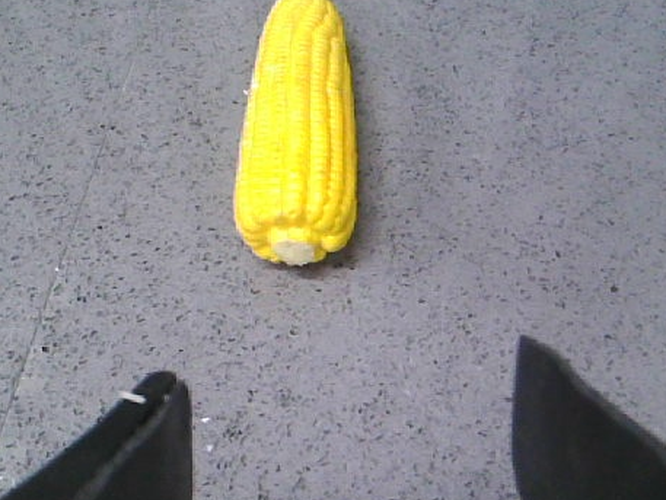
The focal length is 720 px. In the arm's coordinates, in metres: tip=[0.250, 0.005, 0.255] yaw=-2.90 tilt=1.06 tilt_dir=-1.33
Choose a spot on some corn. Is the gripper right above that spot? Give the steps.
Corn: at (296, 169)
Spot straight below the gripper: below the picture
Offset right in the picture ≈ -0.022 m
Offset up in the picture ≈ 0.148 m
Picture right, in the arm's axes = (cos(yaw), sin(yaw)) = (cos(-2.90), sin(-2.90)) = (-0.971, -0.239)
Picture up, in the arm's axes = (-sin(yaw), cos(yaw)) = (0.239, -0.971)
Move = offset right × picture right + offset up × picture up = -0.022 × (-0.971, -0.239) + 0.148 × (0.239, -0.971) = (0.057, -0.138) m
Target = tip + move = (0.250, 0.005) + (0.057, -0.138) = (0.307, -0.133) m
Distance to move = √(0.057² + (-0.138)²) = 0.149 m
Lined up (within 0.02 m)? 0.149 ≥ 0.02, so no
